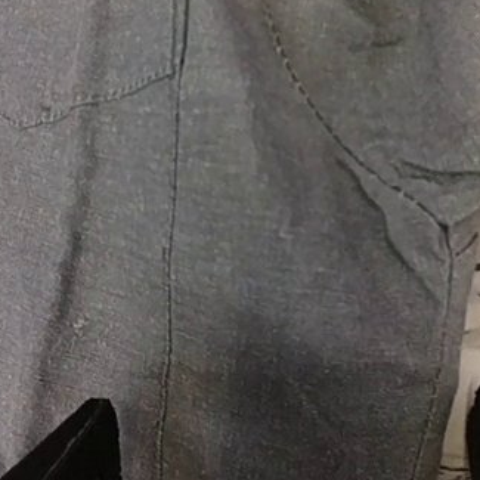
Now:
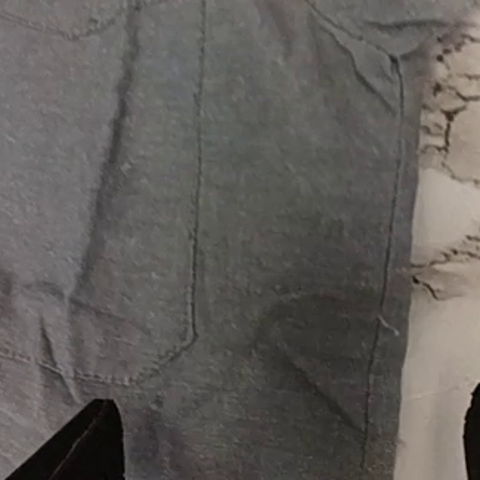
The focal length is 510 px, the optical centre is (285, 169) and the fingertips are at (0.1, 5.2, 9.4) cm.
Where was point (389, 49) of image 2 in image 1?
[437, 211]
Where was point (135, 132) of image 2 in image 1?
[91, 276]
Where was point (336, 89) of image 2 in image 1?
[357, 262]
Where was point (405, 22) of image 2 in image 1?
[463, 171]
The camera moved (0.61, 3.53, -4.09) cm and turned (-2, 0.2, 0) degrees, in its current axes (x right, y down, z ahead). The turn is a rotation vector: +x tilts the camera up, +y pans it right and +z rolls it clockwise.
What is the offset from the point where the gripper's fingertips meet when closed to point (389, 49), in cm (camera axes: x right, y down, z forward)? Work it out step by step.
Match in image 1: (437, 211)
Lens distortion: small
With the camera's turn undone = (437, 211) rotated by (2, -0.2, 0) degrees = (435, 193)
Disparity in y = 193 − 49 = 144 px
Pixels from centre = 193 − 169 = 24 px
Depth = (focal length × move down − pixels from centre × move ahead) ÷ disparity = (510 × 3.53 − 24 × (-4.09)) ÷ 144 = (1800.3 − (-98.16)) ÷ 144 = 1898.46 ÷ 144 = 13.2 cm
Right of the camera = (x − centre x) × depth ÷ focal length = (389 − 285) × 13.2 ÷ 510 = 2.7 cm
Down from the camera = (y − centre y) × depth ÷ focal length = (49 − 169) × 13.2 ÷ 510 = -3.1 cm
Offset = (right, down, depth) − fingertips = (2.7, -3.1, 13.2) − (0.1, 5.2, 9.4) = (2.6, -8.3, 3.8) cm
If I closed now, would that point be between the fingertips? no
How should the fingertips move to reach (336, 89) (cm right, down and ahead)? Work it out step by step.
Match in image 1: (357, 262)
Lens distortion: small
With the camera's turn undone = (357, 262) rotated by (2, -0.2, 0) degrees = (355, 244)
Disparity in y = 244 − 89 = 155 px
Pixels from centre = 244 − 169 = 75 px
Depth = (focal length × move down − pixels from centre × move ahead) ÷ disparity = (510 × 3.53 − 75 × (-4.09)) ÷ 155 = (1800.3 − (-306.75)) ÷ 155 = 2107.05 ÷ 155 = 13.6 cm
Right of the camera = (x − centre x) × depth ÷ focal length = (336 − 285) × 13.6 ÷ 510 = 1.4 cm
Down from the camera = (y − centre y) × depth ÷ focal length = (89 − 169) × 13.6 ÷ 510 = -2.1 cm
Offset = (right, down, depth) − fingertips = (1.4, -2.1, 13.6) − (0.1, 5.2, 9.4) = (1.3, -7.3, 4.2) cm
If I closed now, would that point be between the fingertips? no
